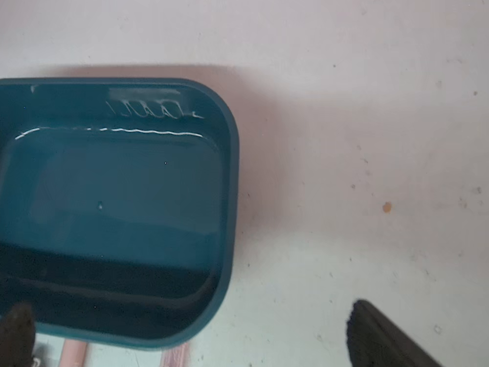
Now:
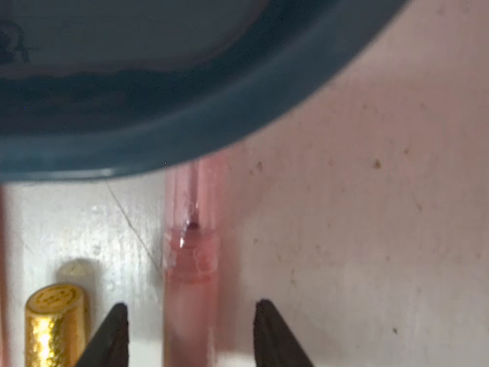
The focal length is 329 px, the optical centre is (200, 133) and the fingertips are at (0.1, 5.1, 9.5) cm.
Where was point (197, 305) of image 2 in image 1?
out of view
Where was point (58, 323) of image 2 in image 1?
out of view
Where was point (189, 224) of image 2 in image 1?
out of view
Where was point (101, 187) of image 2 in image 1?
[132, 355]
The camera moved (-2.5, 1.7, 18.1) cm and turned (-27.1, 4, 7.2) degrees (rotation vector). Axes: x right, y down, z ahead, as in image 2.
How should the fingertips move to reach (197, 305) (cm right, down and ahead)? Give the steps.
In image 1: out of view, so can't triangulate
Estimated depth ≈ 10.4 cm
Right of the camera ≈ -0.1 cm
Down from the camera ≈ 5.1 cm
From the fingertips = (right, down, depth) - fingertips = (-0.1, 5.1, 10.4) - (0.1, 5.1, 9.5) = (-0.2, 0.0, 0.9) cm
Between the fingers? maybe
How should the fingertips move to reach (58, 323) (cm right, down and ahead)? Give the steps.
In image 1: out of view, so can't triangulate
Estimated depth ≈ 10.4 cm
Right of the camera ≈ -4.5 cm
Down from the camera ≈ 5.6 cm
From the fingertips = (right, down, depth) - fingertips = (-4.5, 5.6, 10.4) - (0.1, 5.1, 9.5) = (-4.6, 0.5, 0.9) cm
Between the fingers? maybe
